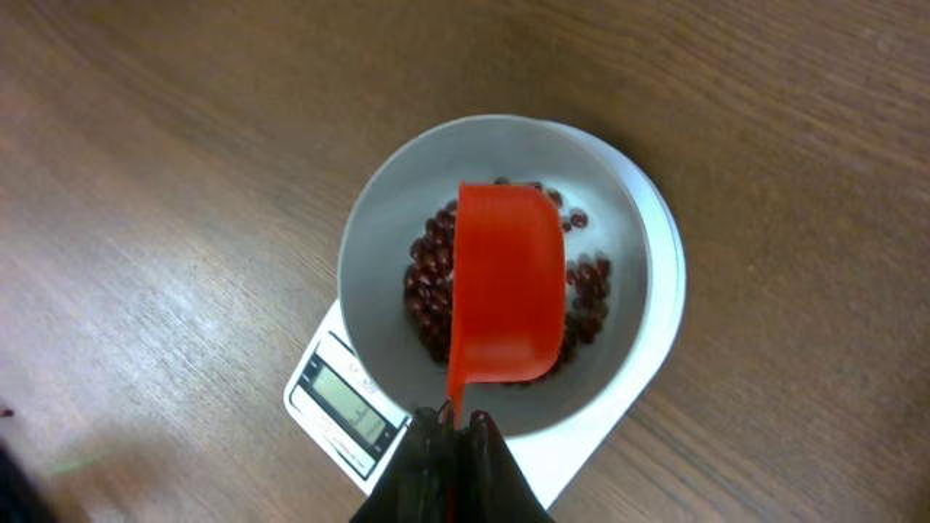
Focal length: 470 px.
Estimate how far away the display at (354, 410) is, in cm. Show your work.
Physical span: about 5.0 cm
Opposite edges: (317, 375), (379, 434)
Apparent span = sqrt((379 - 317)^2 + (434 - 375)^2) = 86 px
Depth = focal length * physical span / apparent span = 470 * 5.0 / 86 = 27.3 cm
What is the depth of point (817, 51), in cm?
22.1
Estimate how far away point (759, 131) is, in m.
0.225
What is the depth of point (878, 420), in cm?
20.1
